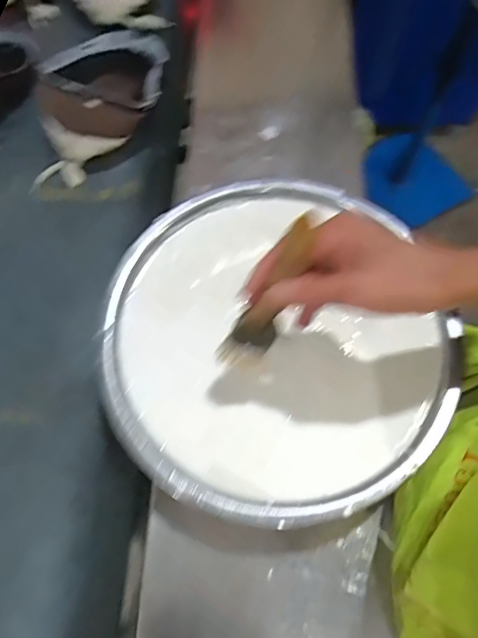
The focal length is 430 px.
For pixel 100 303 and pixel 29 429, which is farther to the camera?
pixel 100 303

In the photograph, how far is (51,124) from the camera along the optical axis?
0.60m

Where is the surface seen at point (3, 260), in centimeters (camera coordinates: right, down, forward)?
(-32.5, -8.1, 59.5)

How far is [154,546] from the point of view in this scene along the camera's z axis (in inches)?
16.28

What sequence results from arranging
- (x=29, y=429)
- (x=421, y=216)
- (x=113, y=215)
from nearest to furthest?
1. (x=29, y=429)
2. (x=113, y=215)
3. (x=421, y=216)

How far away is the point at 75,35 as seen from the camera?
78.1cm

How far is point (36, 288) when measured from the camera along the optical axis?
0.58 metres

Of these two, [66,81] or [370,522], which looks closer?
[370,522]

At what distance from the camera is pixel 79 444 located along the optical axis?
1.602 ft

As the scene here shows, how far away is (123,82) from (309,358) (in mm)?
557

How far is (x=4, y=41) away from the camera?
0.71 m

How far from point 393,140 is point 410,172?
0.17m

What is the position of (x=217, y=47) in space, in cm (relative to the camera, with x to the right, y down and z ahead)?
(-5.2, -63.8, 101.8)

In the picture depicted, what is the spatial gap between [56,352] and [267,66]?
0.84 m

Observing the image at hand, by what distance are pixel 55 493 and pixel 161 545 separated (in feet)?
0.46

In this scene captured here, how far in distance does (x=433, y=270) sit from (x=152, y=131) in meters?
0.54

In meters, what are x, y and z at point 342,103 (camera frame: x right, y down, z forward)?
(0.244, -0.508, 1.022)

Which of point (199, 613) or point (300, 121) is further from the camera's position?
point (300, 121)

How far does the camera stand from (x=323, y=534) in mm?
417

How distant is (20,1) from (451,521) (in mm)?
961

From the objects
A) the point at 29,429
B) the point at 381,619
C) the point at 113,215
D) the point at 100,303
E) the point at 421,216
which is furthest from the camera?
the point at 421,216

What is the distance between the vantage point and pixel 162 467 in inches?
14.50

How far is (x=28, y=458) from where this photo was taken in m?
0.48
